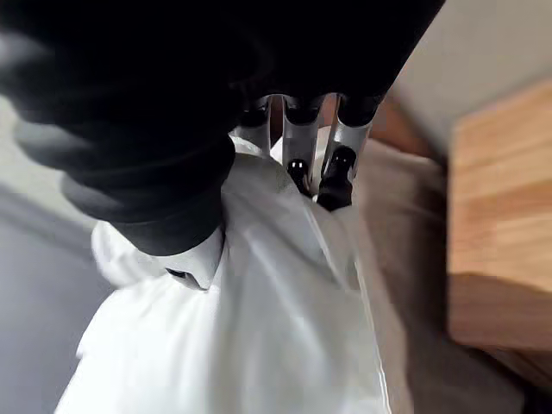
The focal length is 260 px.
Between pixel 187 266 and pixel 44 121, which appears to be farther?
pixel 187 266

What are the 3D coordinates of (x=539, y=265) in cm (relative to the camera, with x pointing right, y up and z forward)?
(30.8, -5.4, 29.2)

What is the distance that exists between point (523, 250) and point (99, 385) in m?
0.46

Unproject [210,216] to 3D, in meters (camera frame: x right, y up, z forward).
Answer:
(-0.021, 0.001, 0.096)

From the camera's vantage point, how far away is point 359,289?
0.426 feet

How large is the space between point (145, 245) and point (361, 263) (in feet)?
0.33

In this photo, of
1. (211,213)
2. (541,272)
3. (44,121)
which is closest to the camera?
(44,121)

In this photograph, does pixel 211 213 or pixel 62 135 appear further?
pixel 211 213

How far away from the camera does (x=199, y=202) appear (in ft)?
0.27

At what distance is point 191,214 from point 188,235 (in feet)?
0.05

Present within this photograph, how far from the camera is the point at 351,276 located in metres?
0.13

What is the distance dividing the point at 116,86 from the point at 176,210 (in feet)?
0.15

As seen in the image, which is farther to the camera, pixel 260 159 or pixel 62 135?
pixel 260 159

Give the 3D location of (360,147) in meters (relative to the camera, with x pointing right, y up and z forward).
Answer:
(0.050, 0.038, 0.142)

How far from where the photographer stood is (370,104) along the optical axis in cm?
11.5

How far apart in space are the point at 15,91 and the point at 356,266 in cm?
13.0

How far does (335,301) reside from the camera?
13.1 centimetres

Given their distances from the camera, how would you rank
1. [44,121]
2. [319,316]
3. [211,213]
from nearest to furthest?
[44,121]
[211,213]
[319,316]

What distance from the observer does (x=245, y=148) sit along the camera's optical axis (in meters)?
0.14

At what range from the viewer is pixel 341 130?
12.5 cm

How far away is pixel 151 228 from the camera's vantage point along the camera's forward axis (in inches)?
3.44

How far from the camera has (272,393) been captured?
0.14 metres

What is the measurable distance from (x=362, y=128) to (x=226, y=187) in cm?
7.3
